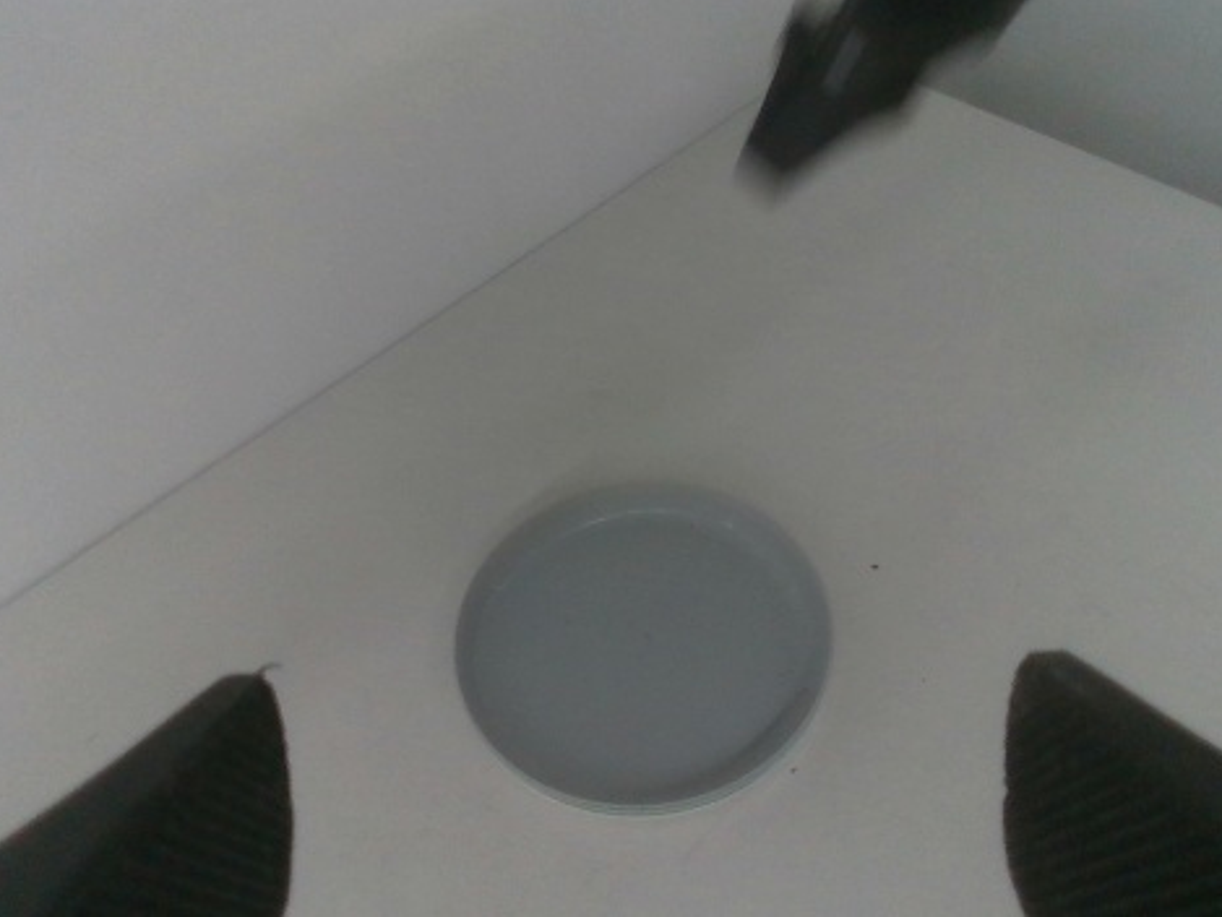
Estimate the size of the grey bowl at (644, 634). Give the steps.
True size ≈ 18.8 cm
Opposite edges: (457, 649), (829, 649)
Apparent size = 829 − 457 = 372 px
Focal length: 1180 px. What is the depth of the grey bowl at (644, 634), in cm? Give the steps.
Distance = focal length × true size / apparent size = 1180 × 18.8 / 372 = 59.6 cm
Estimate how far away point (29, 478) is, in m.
0.645
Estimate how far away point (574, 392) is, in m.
0.740
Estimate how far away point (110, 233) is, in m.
0.604
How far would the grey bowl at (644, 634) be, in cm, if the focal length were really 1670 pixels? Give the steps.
Distance = focal length × true size / apparent size = 1670 × 18.8 / 372 = 84.4 cm
